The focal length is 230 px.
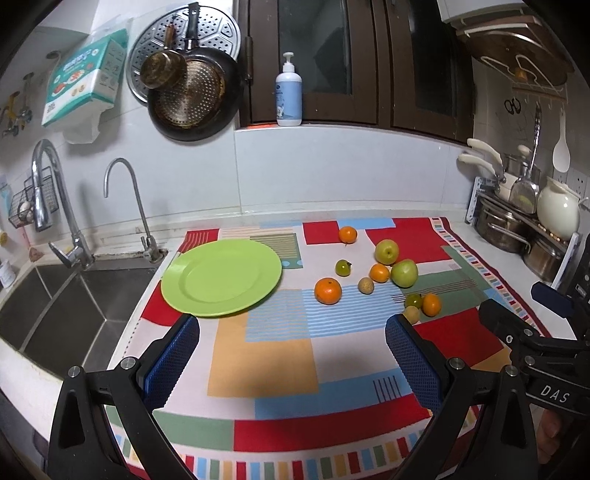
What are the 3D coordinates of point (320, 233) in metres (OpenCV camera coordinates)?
(0.066, -0.040, 0.530)

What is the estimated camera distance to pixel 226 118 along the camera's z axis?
420 millimetres

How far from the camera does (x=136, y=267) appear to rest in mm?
466

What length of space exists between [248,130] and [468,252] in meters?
0.62

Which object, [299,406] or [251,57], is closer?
[299,406]

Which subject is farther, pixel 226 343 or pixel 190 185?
pixel 190 185

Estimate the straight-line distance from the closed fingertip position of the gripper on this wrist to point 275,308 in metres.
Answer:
0.21

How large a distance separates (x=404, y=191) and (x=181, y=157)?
0.59m

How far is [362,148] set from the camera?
500 mm

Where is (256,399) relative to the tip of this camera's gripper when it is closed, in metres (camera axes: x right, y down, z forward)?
(-0.040, 0.130, 0.080)

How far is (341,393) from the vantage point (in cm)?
21.5

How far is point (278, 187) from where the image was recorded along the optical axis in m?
0.54

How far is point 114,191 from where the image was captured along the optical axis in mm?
477

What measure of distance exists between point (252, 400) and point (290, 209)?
0.45 m

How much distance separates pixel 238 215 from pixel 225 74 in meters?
0.34

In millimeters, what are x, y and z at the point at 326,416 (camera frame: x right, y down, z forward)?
(36, 176, 191)

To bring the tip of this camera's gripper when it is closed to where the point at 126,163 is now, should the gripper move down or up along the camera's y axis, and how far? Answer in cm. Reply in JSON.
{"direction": "up", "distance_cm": 21.1}

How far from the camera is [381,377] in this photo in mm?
226

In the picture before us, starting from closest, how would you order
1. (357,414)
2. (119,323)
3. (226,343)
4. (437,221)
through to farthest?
(357,414) → (226,343) → (119,323) → (437,221)

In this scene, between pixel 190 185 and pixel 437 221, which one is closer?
pixel 190 185

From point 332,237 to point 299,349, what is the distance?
306mm

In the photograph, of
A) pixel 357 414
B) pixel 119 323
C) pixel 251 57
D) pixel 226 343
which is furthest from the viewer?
pixel 251 57

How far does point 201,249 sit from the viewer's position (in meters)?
0.46

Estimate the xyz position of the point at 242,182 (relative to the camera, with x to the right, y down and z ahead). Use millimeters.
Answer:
(-119, -165, 520)

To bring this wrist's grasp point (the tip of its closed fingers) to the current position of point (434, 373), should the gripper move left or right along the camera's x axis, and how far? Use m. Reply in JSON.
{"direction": "right", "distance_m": 0.050}

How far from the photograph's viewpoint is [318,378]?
23.5 cm

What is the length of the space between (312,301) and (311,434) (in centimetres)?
20.4
